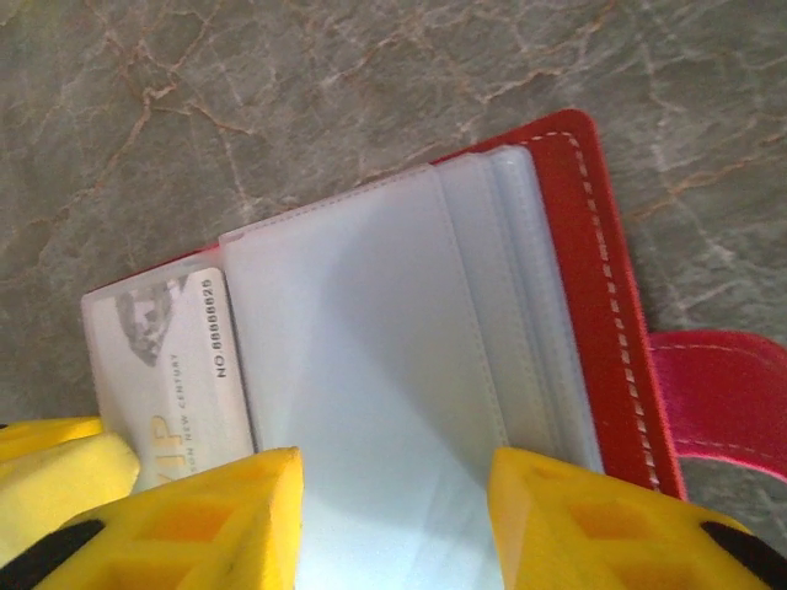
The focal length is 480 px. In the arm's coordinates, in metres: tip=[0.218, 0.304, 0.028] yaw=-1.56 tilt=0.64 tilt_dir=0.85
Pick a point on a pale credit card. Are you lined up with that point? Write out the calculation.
Pale credit card: pixel (156, 326)
Going straight down, the gripper lands at: (409, 465)
Gap right in the image ~ -0.074 m
Gap up in the image ~ 0.024 m
Image right, in the arm's axes = (cos(yaw), sin(yaw)) = (cos(-1.56), sin(-1.56)) = (0.011, -1.000)
Image up, in the arm's axes = (-sin(yaw), cos(yaw)) = (1.000, 0.011)
Move = gap right * image right + gap up * image up = -0.074 * (0.011, -1.000) + 0.024 * (1.000, 0.011) = (0.023, 0.074) m
New position = tip + move = (0.218, 0.304) + (0.023, 0.074) = (0.241, 0.378) m
Distance to move = sqrt(0.023**2 + 0.074**2) = 0.077 m
Lined up (within 0.02 m)? 0.077 >= 0.02, so no
